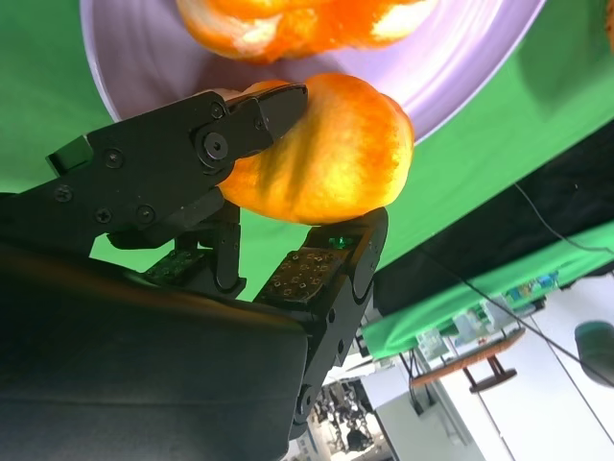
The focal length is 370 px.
How long would a straight line from pixel (581, 345) to the roll at (326, 158) be, in cm?
130

Let me know the depth of the roll at (326, 158). Answer in cm.
11

Pixel (383, 283) is how far from pixel (60, 217), in cm?
72

Tell me how far it is between pixel (513, 103) and pixel (373, 163). Answer in cm.
21

Need the camera-distance difference: pixel (95, 101) minus pixel (373, 163). Answer in cm.
3

What's the 3D distance pixel (95, 101) to pixel (437, 335), in cm?
73

